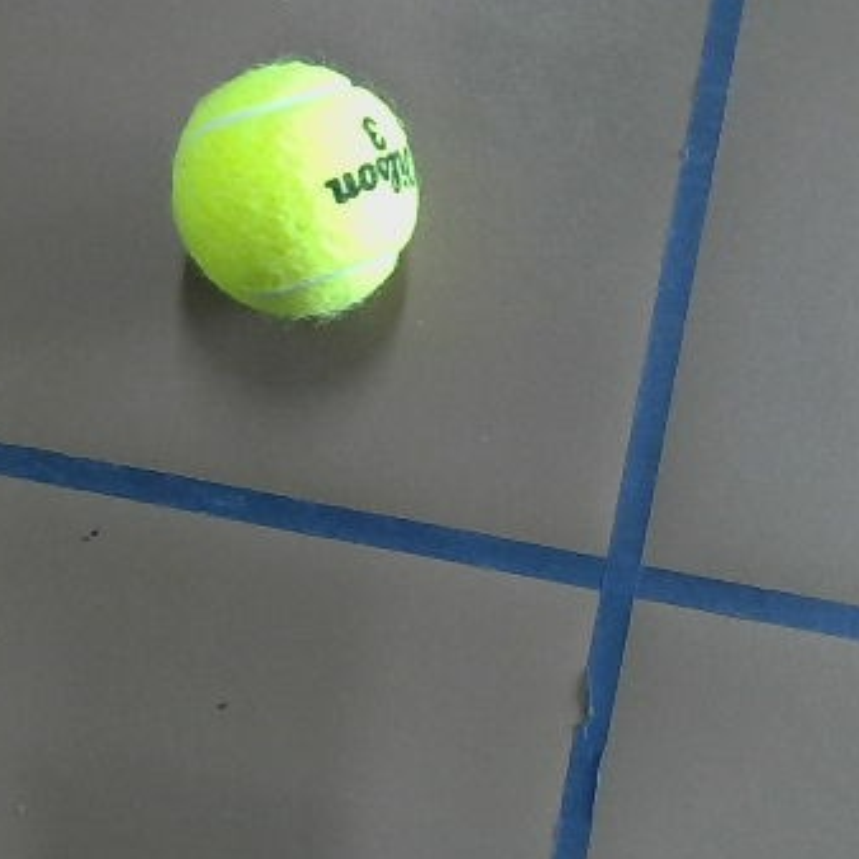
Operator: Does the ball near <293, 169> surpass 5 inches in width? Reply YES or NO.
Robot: NO.
